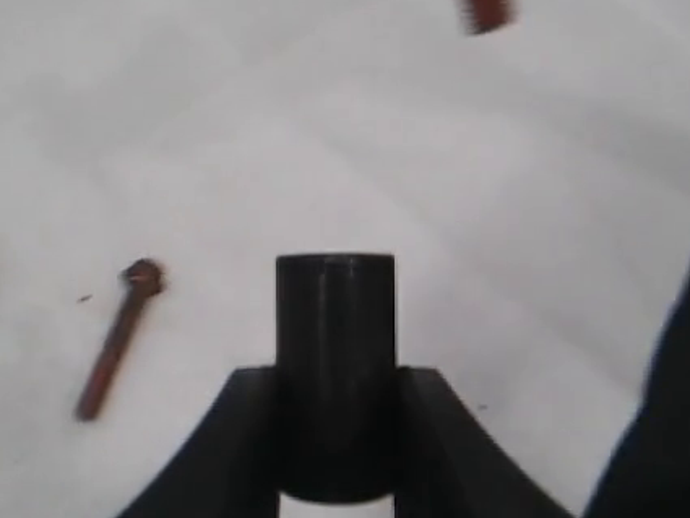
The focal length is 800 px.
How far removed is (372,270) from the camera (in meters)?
0.116

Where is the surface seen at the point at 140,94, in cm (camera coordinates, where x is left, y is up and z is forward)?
(10.9, 8.7, 42.0)

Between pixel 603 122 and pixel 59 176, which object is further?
pixel 603 122

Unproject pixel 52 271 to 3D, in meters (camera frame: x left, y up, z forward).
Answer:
(0.130, -0.006, 0.354)

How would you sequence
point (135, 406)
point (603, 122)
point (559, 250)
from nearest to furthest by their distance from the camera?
point (135, 406)
point (559, 250)
point (603, 122)

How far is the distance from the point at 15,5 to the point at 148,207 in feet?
0.461

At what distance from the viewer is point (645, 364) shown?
449 millimetres

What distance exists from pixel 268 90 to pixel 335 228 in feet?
0.312

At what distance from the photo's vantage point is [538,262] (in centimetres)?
45.9

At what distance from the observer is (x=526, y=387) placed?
0.414 metres

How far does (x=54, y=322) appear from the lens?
1.127 ft

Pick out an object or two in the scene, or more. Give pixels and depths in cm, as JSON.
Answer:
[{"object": "black sleeve", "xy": [336, 348], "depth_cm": 11.2}]

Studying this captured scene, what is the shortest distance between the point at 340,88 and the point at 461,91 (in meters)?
0.086

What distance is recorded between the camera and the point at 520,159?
49.6 centimetres

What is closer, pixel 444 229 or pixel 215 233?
pixel 215 233

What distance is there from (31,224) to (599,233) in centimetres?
32.1

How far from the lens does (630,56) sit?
1.961 feet

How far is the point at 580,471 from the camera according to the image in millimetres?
400
